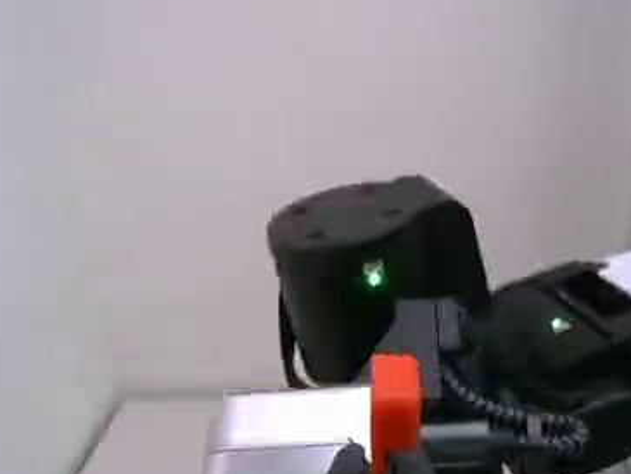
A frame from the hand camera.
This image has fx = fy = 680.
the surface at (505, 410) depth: 239 mm
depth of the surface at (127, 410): 1047 mm
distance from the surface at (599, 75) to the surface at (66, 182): 719 mm
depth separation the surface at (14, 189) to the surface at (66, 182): 126 mm
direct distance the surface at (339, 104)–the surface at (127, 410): 560 mm
